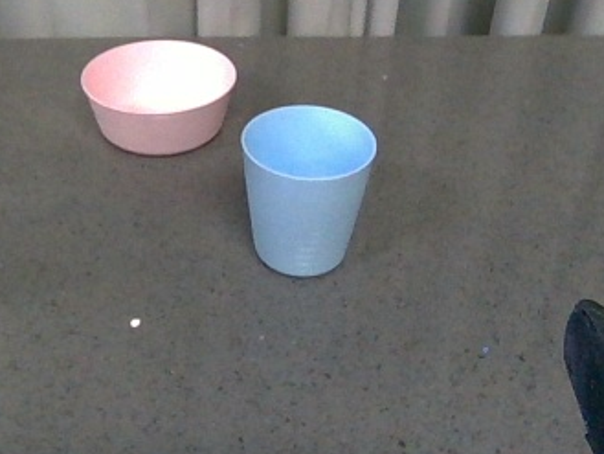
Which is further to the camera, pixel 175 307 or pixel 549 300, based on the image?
pixel 549 300

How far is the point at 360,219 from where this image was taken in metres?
0.51

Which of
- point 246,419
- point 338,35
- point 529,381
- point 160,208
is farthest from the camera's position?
point 338,35

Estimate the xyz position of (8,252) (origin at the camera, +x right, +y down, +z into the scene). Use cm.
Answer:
(-18.7, 1.7, 45.0)

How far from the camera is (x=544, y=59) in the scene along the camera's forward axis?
72.9 cm

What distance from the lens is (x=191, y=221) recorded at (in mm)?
490

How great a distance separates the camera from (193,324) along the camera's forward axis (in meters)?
0.42

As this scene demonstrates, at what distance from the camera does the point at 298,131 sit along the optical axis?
0.46m

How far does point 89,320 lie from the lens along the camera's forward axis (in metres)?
0.41

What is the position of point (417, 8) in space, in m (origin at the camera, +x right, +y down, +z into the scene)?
(0.116, -0.223, 0.747)

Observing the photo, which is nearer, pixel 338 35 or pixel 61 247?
pixel 61 247

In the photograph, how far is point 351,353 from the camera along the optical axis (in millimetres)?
412

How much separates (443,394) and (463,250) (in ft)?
0.40

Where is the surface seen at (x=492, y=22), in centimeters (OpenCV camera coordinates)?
(19.6, -21.2, 77.1)

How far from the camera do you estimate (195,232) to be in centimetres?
48.2

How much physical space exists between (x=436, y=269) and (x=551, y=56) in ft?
1.19

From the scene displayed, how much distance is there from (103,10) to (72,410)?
46.0 centimetres

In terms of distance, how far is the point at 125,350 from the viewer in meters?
0.40

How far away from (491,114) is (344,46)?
0.17 m

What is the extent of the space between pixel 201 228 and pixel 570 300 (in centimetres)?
22.8

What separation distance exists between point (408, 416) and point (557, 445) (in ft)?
0.23

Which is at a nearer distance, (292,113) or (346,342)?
(346,342)

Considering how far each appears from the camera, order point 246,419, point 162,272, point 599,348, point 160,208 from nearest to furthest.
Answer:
point 599,348 → point 246,419 → point 162,272 → point 160,208
